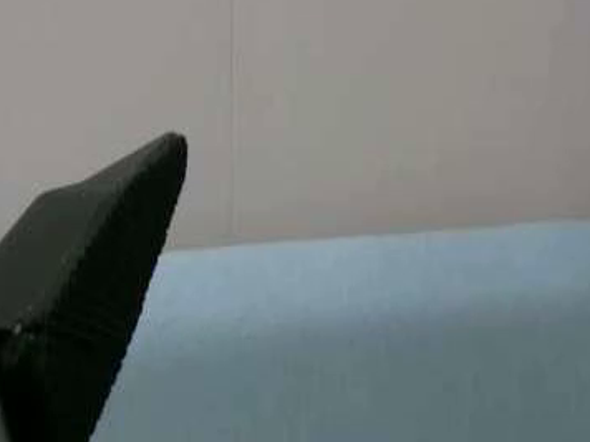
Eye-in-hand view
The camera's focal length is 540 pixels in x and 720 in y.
- range to the spot at pixel (269, 262): 50 cm
- range to the spot at pixel (557, 207): 65 cm
- range to the spot at pixel (408, 341): 50 cm
- range to the spot at pixel (582, 398): 54 cm
- range to the spot at pixel (430, 57): 57 cm
- range to the spot at pixel (221, 110): 53 cm
- the spot at pixel (524, 302) depth estimate: 53 cm
- Euclidean distance the spot at pixel (582, 398) to the spot at pixel (408, 341): 20 cm
